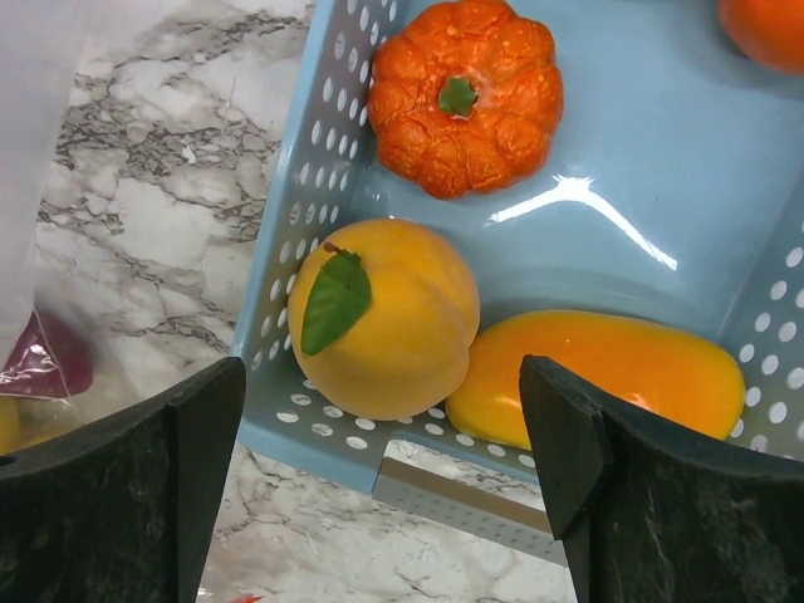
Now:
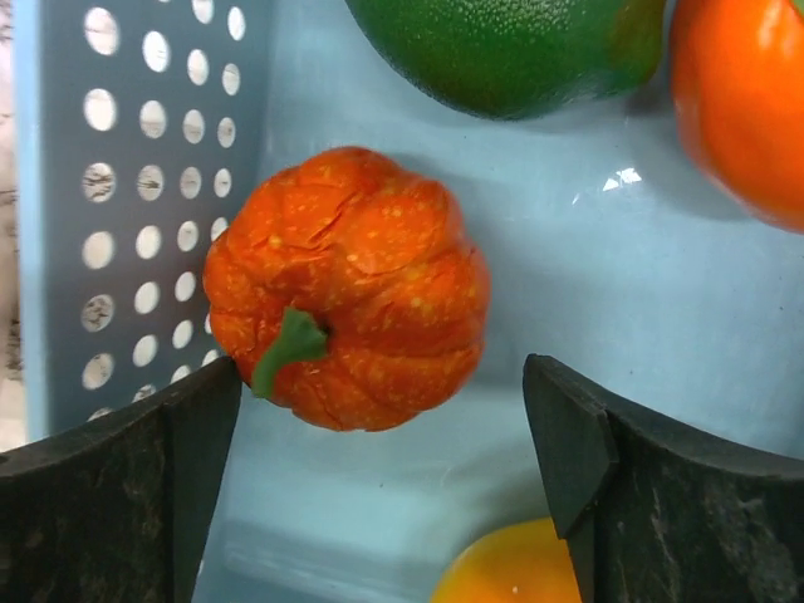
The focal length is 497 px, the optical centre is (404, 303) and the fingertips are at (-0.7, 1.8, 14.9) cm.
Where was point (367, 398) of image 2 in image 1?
[491, 147]
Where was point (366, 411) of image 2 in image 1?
[487, 158]
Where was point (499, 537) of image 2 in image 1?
[554, 311]
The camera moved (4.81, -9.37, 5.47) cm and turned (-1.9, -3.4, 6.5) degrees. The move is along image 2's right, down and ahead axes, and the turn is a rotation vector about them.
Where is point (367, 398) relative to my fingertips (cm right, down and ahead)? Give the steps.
Same point in image 1: (491, 147)
Lens distortion: small
Without the rotation = (491, 147) rotated by (1.9, 3.4, -6.5) degrees = (503, 116)
Parallax in y = 116 - 398 = -282 px
Pixels from centre = 116 - 303 = -187 px
Depth = (focal length · move down - pixels from centre · move ahead) / parallax = (497 · (-9.37) - (-187) · 5.47) / (-282) = (-4656.89 - (-1022.89)) / (-282) = -3634 / (-282) = 12.9 cm
Right of the camera = (x - centre x) · depth / focal length = (367 - 404) · 12.9 / 497 = -1.0 cm
Down from the camera = (y - centre y) · depth / focal length = (398 - 303) · 12.9 / 497 = 2.5 cm
Offset = (right, down, depth) - fingertips = (-1.0, 2.5, 12.9) - (-0.7, 1.8, 14.9) = (-0.3, 0.7, -2.0) cm
Between the fingers? maybe
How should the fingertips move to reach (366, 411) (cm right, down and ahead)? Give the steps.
Same point in image 1: (487, 158)
Lens distortion: small
Without the rotation = (487, 158) rotated by (1.9, 3.4, -6.5) degrees = (500, 128)
Parallax in y = 128 - 411 = -283 px
Pixels from centre = 128 - 303 = -175 px
Depth = (focal length · move down - pixels from centre · move ahead) / parallax = (497 · (-9.37) - (-175) · 5.47) / (-283) = (-4656.89 - (-957.25)) / (-283) = -3699.64 / (-283) = 13.1 cm
Right of the camera = (x - centre x) · depth / focal length = (366 - 404) · 13.1 / 497 = -1.0 cm
Down from the camera = (y - centre y) · depth / focal length = (411 - 303) · 13.1 / 497 = 2.8 cm
Offset = (right, down, depth) - fingertips = (-1.0, 2.8, 13.1) - (-0.7, 1.8, 14.9) = (-0.3, 1.0, -1.8) cm
Between the fingers? yes
